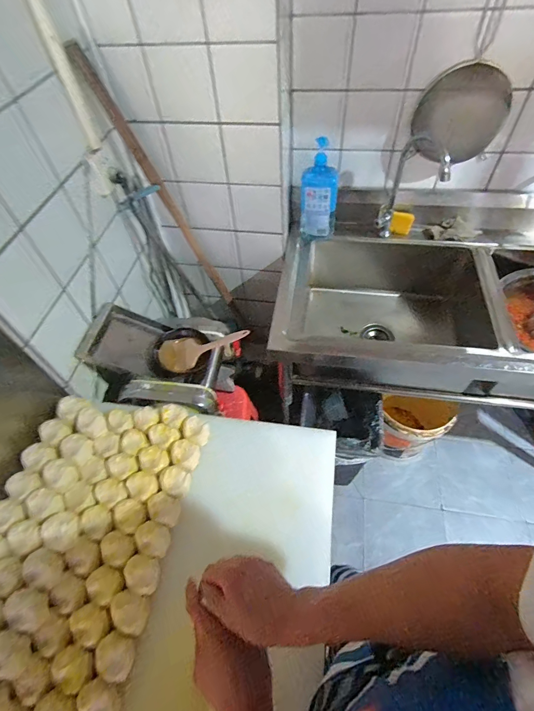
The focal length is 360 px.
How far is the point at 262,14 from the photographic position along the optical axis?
71.0 centimetres

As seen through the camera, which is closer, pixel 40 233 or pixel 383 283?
pixel 40 233

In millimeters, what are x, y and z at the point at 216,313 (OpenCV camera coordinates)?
(-189, -157, 1338)

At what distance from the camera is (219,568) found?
44.8 cm

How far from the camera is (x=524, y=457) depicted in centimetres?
151.0

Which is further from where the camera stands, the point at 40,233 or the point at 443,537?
the point at 443,537

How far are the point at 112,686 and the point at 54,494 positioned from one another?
0.308 m

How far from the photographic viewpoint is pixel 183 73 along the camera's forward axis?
81.0 centimetres

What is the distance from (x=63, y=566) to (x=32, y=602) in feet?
0.182

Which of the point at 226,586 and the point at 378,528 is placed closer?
the point at 226,586

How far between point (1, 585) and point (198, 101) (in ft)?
3.409

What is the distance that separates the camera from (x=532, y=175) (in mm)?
1053

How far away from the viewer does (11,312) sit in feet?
2.138

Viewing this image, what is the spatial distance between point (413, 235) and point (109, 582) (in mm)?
1221

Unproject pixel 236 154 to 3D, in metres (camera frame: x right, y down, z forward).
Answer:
(-0.080, -0.527, 0.931)

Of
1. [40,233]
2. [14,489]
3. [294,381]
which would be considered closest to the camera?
[14,489]

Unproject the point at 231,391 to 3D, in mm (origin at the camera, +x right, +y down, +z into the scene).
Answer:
(-115, 117, 1167)

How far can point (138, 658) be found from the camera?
52.5 centimetres

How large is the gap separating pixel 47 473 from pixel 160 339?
0.417 m

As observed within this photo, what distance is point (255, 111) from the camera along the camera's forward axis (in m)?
1.031

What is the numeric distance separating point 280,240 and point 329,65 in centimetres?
45.2

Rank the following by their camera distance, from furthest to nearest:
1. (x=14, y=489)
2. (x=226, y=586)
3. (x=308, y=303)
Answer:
(x=308, y=303) > (x=14, y=489) > (x=226, y=586)

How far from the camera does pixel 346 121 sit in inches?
40.31
